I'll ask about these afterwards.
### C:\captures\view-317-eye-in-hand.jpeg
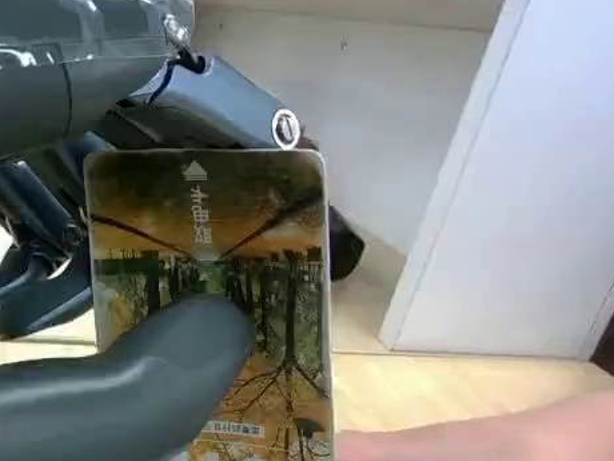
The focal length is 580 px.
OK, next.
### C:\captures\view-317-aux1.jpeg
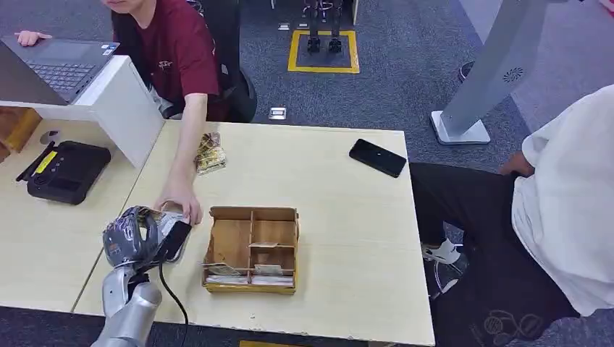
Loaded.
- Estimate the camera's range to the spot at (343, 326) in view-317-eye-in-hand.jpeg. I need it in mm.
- 379 mm
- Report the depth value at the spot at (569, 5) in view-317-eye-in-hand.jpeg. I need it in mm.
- 330 mm
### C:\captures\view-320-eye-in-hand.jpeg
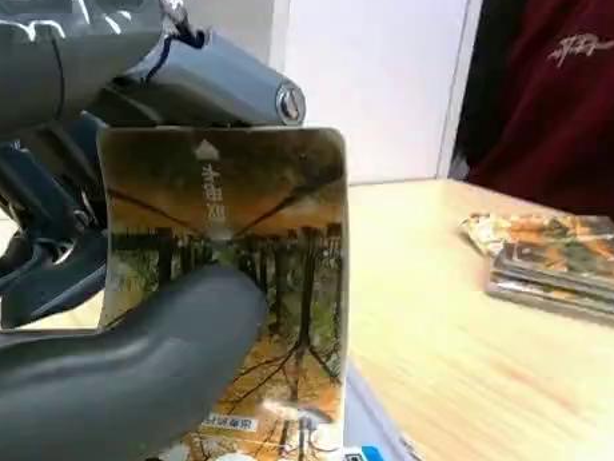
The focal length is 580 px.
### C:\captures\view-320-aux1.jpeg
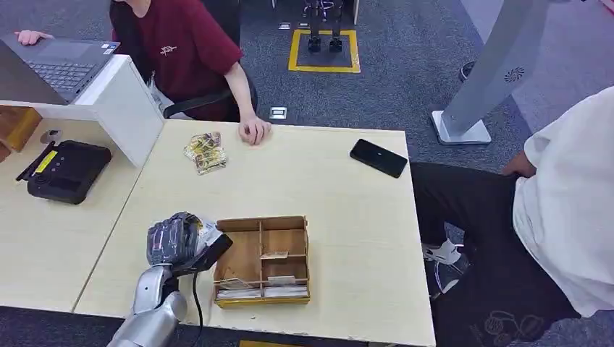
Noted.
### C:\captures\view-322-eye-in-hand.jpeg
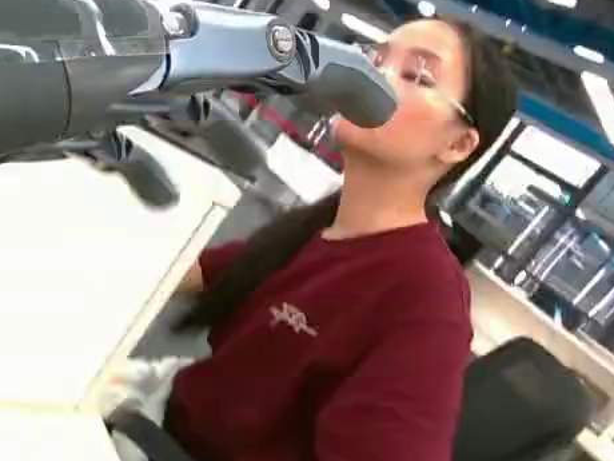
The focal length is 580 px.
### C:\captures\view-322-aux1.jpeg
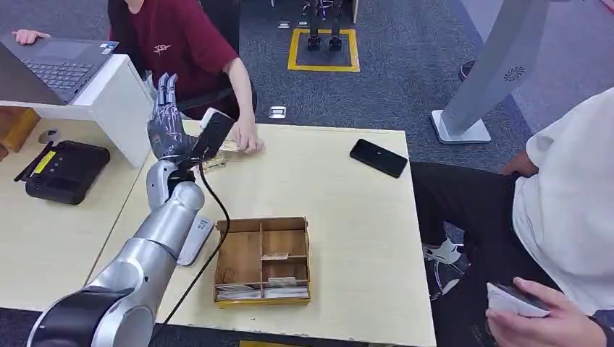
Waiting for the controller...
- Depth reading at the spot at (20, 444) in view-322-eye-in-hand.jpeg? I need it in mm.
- 428 mm
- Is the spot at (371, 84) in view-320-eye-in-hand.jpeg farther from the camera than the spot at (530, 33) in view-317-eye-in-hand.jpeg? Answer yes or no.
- yes
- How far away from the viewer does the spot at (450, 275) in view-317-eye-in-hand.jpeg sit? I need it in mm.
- 360 mm
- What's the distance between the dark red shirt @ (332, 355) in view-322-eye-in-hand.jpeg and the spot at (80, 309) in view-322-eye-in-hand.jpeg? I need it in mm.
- 272 mm
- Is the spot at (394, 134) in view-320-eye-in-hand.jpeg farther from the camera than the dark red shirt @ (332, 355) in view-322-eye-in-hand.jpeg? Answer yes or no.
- no
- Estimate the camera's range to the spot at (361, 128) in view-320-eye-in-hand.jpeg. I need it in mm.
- 445 mm
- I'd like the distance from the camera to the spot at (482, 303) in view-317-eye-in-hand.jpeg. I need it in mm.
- 384 mm
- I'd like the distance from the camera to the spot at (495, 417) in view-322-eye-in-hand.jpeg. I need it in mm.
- 631 mm
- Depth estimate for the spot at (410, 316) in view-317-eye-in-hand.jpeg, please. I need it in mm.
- 357 mm
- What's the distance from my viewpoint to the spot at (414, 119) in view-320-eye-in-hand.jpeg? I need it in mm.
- 478 mm
